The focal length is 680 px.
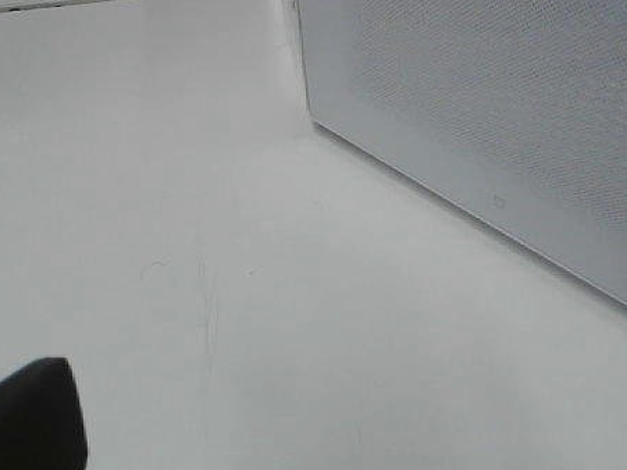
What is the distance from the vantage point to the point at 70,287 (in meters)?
0.46

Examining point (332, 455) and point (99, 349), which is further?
point (99, 349)

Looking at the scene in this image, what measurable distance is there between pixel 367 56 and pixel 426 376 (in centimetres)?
20.6

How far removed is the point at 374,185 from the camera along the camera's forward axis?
0.50 m

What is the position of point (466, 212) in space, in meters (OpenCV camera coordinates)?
(0.108, -0.016, 0.478)

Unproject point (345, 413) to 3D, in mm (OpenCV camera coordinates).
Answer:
(18, 101, 388)

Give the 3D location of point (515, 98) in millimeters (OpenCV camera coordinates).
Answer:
(108, -74, 362)

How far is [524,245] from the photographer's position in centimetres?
43.9

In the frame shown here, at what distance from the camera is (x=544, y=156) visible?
14.65 inches

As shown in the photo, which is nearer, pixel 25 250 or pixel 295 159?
pixel 25 250

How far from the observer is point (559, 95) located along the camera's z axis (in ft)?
1.10

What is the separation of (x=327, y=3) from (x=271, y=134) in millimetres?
133

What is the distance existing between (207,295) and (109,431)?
0.328 feet

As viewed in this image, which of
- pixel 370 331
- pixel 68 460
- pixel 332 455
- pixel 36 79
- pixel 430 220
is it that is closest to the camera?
pixel 68 460

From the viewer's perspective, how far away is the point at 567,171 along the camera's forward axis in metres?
0.36

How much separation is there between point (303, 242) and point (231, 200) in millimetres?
68

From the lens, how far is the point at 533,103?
1.160 ft

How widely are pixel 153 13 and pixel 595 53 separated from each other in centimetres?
48.2

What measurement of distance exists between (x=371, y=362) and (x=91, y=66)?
1.277 feet

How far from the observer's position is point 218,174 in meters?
0.52

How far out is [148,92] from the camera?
593 millimetres

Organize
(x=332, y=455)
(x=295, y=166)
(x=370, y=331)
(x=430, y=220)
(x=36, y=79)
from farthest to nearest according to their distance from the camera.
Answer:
1. (x=36, y=79)
2. (x=295, y=166)
3. (x=430, y=220)
4. (x=370, y=331)
5. (x=332, y=455)
